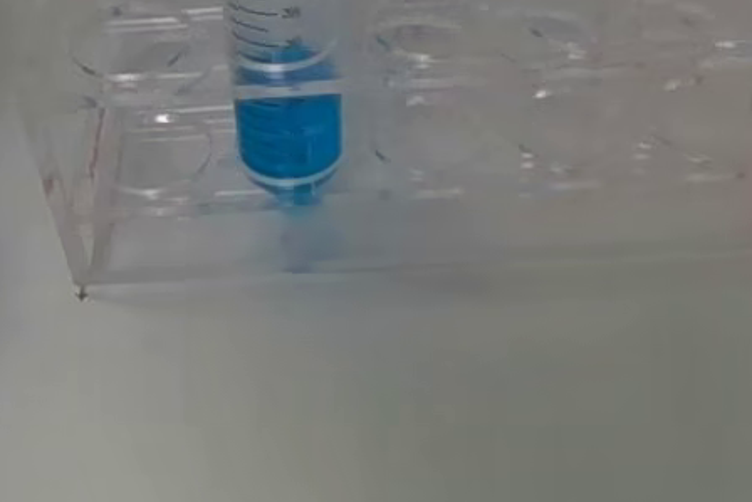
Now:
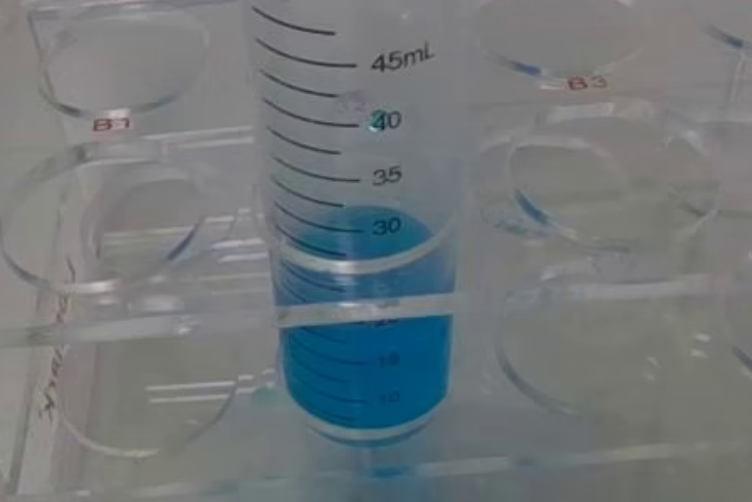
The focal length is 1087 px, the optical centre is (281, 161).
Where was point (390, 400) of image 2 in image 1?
[303, 159]
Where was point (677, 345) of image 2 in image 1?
[496, 146]
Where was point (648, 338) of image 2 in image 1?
[478, 141]
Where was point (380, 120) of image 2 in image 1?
out of view
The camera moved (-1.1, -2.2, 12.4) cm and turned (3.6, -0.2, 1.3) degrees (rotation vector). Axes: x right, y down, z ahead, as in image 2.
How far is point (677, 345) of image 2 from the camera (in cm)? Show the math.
Match in image 1: (496, 146)
Lens distortion: small
Without the rotation = (496, 146) rotated by (-3.6, 0.2, -1.3) degrees = (501, 209)
Shift in x = 501 - 677 = -176 px
Pixels from centre = 501 - 281 = 220 px
Depth = (focal length × move right - pixels from centre × move ahead) / shift = (1087 × (-1.1) - 220 × 12.4) / (-176) = (-1195.7 - 2728) / (-176) = -3923.7 / (-176) = 22.3 cm
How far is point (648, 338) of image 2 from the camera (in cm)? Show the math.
Match in image 1: (478, 141)
Lens distortion: small
Without the rotation = (478, 141) rotated by (-3.6, 0.2, -1.3) degrees = (482, 205)
Shift in x = 482 - 648 = -166 px
Pixels from centre = 482 - 281 = 201 px
Depth = (focal length × move right - pixels from centre × move ahead) / shift = (1087 × (-1.1) - 201 × 12.4) / (-166) = (-1195.7 - 2492.4) / (-166) = -3688.1 / (-166) = 22.2 cm
